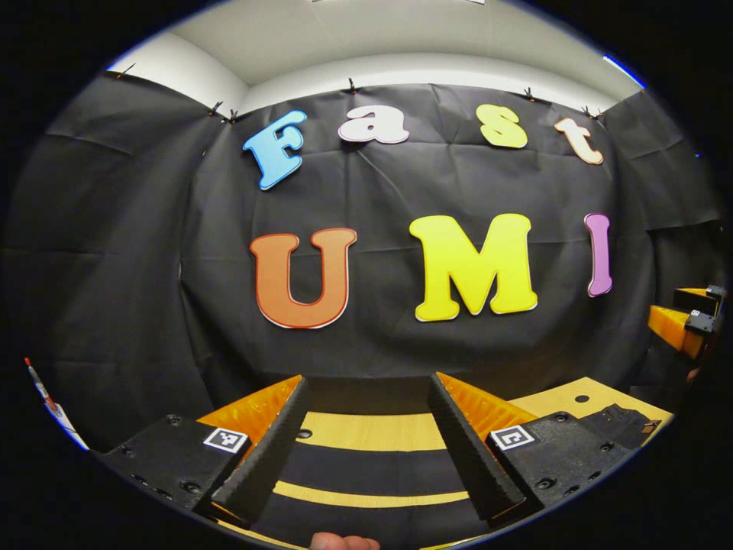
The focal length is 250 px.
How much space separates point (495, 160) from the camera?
0.560 m

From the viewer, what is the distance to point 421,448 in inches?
18.35

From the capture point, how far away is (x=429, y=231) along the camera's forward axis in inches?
21.89

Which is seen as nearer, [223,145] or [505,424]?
[505,424]

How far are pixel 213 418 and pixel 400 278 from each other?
519 millimetres

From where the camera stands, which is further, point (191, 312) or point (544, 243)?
point (191, 312)

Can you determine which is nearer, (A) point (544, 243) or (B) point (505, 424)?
(B) point (505, 424)

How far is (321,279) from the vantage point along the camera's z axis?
600 millimetres

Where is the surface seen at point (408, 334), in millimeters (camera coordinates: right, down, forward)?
(99, 158, 553)

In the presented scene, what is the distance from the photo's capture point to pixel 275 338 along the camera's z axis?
59.9cm

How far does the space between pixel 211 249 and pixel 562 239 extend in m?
1.020

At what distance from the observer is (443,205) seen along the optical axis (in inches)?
22.05

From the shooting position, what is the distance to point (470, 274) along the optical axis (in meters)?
0.543

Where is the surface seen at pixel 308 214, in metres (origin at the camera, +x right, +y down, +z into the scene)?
(-0.157, -0.187, 0.632)

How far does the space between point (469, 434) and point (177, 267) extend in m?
0.899

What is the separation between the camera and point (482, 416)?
78 millimetres

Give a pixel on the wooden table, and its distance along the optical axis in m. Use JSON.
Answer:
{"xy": [375, 432], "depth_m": 0.557}

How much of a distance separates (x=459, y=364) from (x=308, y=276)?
46.1cm
